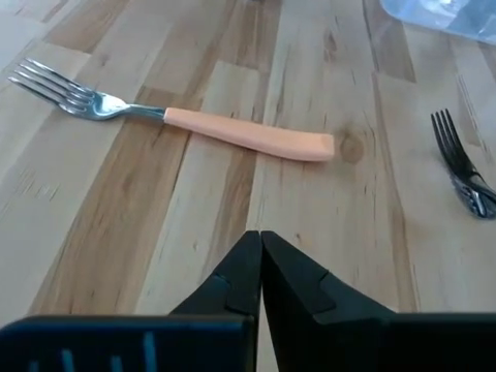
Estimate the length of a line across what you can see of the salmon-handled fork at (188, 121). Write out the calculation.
Real size ≈ 21.8 cm
Edges: (10, 77), (331, 158)
Size in the image = √((331 - 10)² + (158 - 77)²) = 331 px
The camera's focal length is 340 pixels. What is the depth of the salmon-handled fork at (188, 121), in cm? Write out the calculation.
Depth = focal length · real size / size in the image = 340 · 21.8 / 331 = 22.4 cm
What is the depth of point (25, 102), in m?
0.21
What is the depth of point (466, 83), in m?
0.32
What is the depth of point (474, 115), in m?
0.29
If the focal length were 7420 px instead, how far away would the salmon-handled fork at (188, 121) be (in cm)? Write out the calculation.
Depth = focal length · real size / size in the image = 7420 · 21.8 / 331 = 488.7 cm
